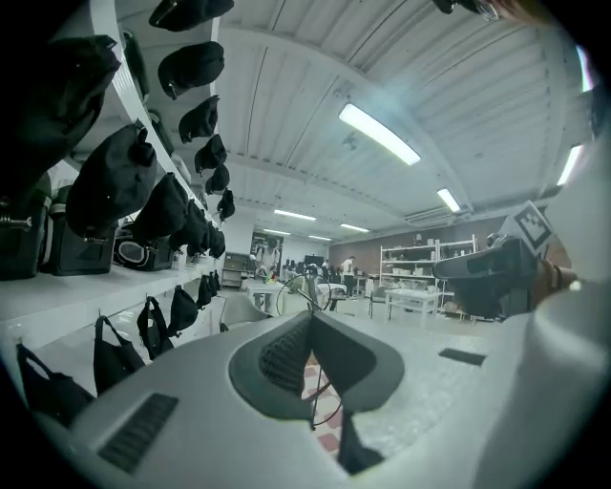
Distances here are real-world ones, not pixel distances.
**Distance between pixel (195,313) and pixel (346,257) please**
524 cm

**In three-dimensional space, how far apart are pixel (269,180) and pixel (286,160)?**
81 cm

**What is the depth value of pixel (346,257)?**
538 cm

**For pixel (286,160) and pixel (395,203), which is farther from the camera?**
pixel (395,203)

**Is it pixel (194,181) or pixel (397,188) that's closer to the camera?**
pixel (194,181)

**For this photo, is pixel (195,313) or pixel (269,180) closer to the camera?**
pixel (195,313)

